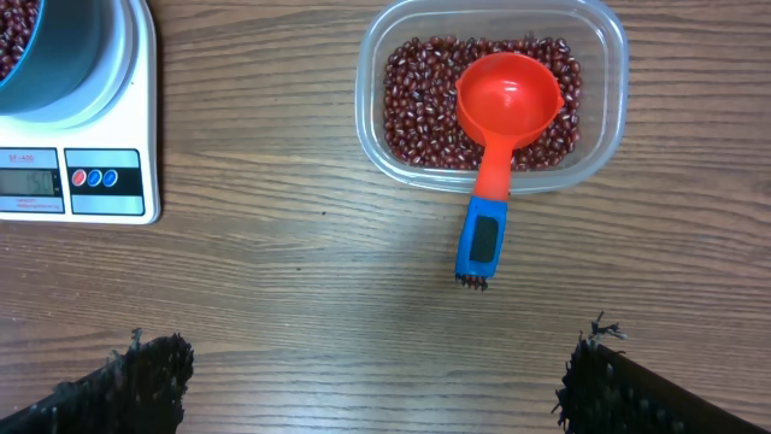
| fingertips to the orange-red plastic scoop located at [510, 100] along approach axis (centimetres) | 20.8 |
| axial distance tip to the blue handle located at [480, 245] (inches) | 4.8 |
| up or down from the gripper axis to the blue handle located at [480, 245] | down |
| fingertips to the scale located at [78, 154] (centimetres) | 34.6 |
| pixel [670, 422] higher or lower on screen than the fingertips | lower |
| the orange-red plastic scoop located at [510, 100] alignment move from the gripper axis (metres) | right 0.087, up 0.031 |
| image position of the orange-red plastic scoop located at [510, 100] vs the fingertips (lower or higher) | higher |
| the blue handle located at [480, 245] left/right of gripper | right |
